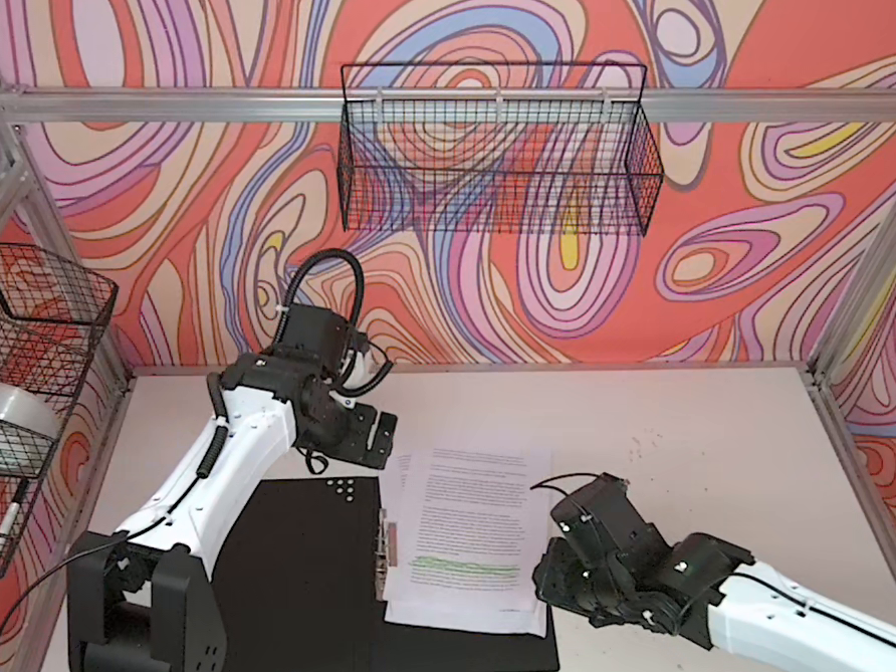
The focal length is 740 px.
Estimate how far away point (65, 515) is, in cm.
109.6
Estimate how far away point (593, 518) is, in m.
0.634
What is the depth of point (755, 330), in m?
1.250
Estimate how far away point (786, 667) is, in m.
0.539
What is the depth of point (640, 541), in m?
0.638
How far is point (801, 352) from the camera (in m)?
1.282
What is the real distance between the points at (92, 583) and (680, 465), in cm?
86.7
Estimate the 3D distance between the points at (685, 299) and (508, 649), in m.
0.634
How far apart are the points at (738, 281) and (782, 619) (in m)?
0.767
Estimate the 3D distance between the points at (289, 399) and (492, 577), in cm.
45.9
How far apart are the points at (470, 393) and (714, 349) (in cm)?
43.0
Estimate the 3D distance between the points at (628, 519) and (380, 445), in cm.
31.2
